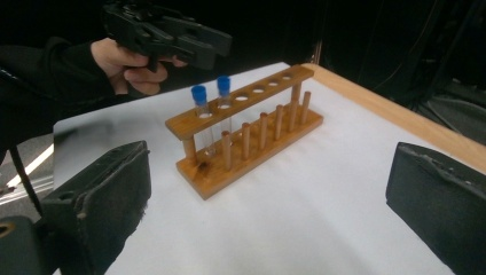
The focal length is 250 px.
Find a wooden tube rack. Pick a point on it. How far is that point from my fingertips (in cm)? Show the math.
Where the fingertips would meet: pixel (262, 151), depth ≈ 11.2 cm
Wooden tube rack: pixel (247, 146), depth ≈ 32.0 cm
Forward = object depth − fingertip depth = 32.0 − 11.2 = 20.8 cm
Right of the fingertips ≈ -0.3 cm
Down from the fingertips ≈ 0.5 cm
Total distance = √(forward² + right² + down²) = √(20.8² + (-0.3)² + 0.5²) = 20.8 cm
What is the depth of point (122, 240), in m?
0.073
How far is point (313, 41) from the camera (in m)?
1.513
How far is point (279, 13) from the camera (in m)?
1.336
